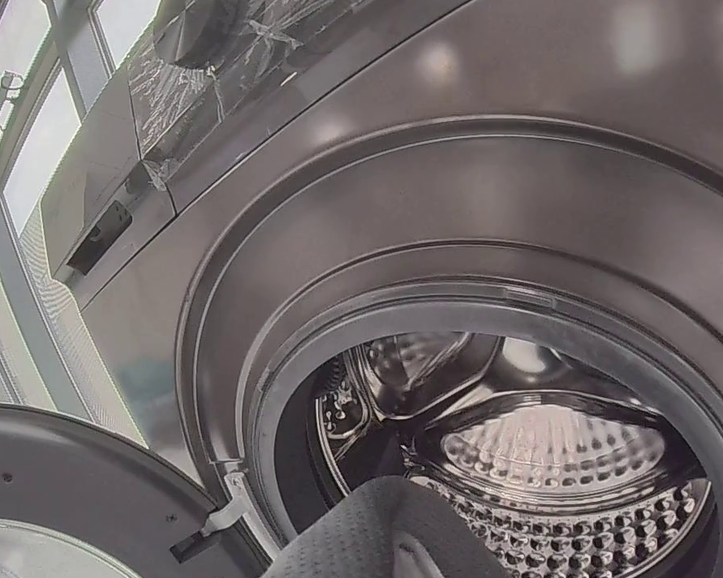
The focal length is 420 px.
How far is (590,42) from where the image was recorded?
12.5 cm

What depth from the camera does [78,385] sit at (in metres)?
2.176

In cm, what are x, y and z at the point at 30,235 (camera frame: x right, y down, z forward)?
(-187.1, -32.3, 200.4)

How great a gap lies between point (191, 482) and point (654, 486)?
1.646 ft

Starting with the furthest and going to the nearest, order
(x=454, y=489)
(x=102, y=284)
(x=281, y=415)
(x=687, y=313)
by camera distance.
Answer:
(x=454, y=489), (x=102, y=284), (x=281, y=415), (x=687, y=313)

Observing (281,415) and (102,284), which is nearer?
(281,415)

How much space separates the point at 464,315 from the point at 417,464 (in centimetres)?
48.2

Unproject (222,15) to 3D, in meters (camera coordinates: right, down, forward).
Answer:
(-0.066, -0.132, 0.177)

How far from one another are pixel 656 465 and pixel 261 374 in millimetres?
471

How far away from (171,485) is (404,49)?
32.7 cm

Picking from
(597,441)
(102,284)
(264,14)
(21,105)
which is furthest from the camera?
(21,105)

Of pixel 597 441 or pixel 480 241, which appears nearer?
pixel 480 241

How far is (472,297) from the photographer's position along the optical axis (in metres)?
0.179

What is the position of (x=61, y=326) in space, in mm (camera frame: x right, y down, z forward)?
(-1704, 196, 2075)

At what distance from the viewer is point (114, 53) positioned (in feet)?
4.365

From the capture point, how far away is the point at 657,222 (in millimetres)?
136

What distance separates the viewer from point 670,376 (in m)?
0.144

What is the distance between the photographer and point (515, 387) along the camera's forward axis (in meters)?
0.484

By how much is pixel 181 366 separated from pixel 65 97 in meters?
1.870

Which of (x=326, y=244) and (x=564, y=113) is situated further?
(x=326, y=244)

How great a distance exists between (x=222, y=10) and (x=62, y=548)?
36.6 cm

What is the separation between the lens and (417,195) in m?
0.181

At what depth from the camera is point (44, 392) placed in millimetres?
2223
